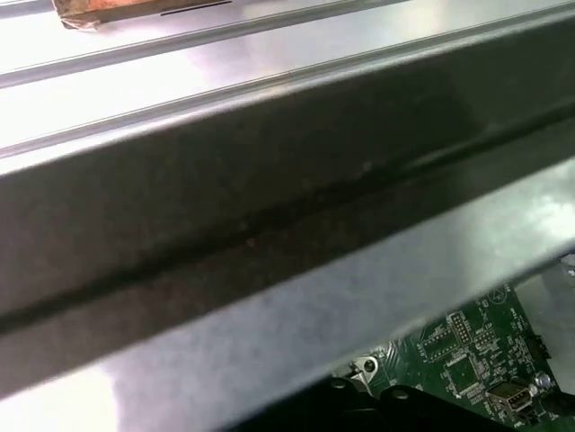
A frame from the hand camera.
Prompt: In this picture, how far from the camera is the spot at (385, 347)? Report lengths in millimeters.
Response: 178 millimeters

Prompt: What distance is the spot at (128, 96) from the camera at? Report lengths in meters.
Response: 0.195 meters

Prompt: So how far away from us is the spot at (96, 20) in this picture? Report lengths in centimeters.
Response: 19.7 centimeters

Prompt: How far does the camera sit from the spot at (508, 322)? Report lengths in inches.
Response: 7.7 inches

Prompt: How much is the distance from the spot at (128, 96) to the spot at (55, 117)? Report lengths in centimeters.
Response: 3.8 centimeters

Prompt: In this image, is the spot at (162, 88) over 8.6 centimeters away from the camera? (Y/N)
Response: Y

